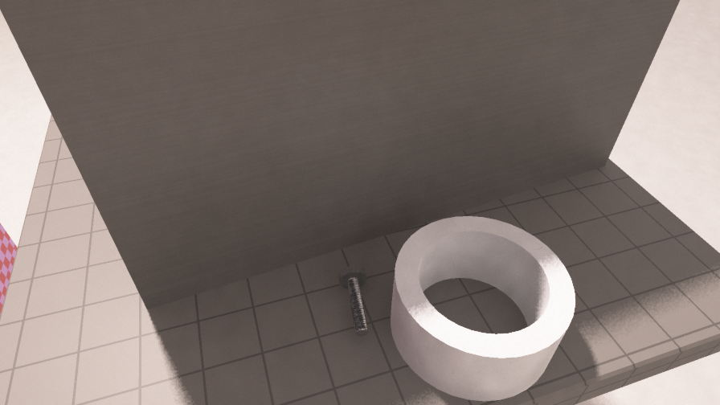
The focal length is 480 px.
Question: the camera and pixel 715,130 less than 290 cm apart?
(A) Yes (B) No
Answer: A

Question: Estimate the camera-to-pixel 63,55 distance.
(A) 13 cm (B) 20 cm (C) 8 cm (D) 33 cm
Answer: B

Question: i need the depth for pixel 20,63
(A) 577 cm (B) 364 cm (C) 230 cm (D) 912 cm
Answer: C

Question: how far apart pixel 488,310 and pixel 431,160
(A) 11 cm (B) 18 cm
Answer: A

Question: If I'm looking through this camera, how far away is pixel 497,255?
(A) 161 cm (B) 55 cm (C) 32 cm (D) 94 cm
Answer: C

